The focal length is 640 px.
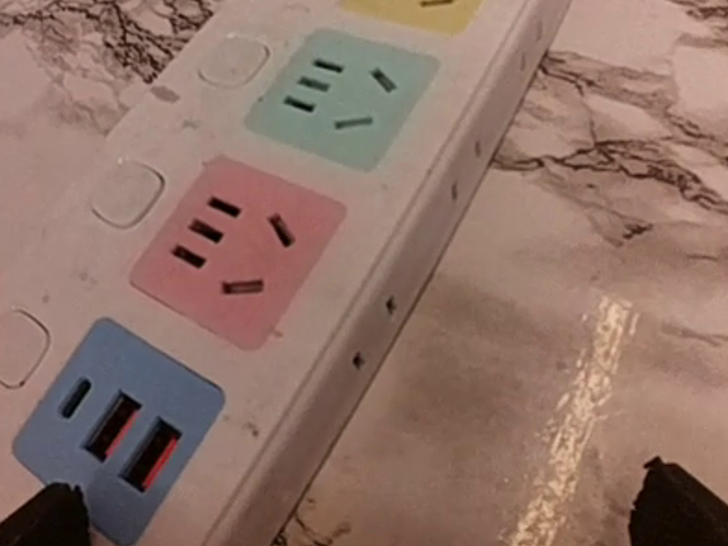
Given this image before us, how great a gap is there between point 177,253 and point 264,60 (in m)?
0.053

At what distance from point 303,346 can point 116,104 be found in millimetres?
123

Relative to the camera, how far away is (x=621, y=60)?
167 millimetres

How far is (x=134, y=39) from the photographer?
0.668 feet

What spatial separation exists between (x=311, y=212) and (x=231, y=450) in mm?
47

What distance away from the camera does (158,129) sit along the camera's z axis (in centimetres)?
13.9

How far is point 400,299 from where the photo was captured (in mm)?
131

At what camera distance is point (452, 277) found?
0.477 ft

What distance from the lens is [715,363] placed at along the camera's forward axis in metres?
0.126

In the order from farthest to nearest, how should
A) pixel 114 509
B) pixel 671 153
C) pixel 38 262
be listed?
pixel 671 153 > pixel 38 262 > pixel 114 509

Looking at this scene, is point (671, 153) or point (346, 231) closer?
point (346, 231)

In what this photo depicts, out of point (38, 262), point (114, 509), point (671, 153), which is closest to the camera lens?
point (114, 509)

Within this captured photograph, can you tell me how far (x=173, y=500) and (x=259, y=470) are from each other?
0.052 feet

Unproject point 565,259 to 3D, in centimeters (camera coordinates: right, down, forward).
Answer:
(4.6, -0.3, 14.3)

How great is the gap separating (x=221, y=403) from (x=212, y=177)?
0.049 metres

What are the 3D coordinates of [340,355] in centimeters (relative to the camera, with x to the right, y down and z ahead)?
(-0.4, 1.5, 11.4)

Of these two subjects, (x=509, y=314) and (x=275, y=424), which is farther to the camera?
(x=509, y=314)

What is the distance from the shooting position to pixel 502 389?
0.132 m

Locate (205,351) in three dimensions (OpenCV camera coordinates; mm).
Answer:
(-29, 15, 113)

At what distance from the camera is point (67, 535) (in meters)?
0.090

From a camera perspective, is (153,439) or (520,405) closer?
(153,439)

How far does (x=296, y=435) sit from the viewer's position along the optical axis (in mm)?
110

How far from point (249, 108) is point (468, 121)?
0.048 metres
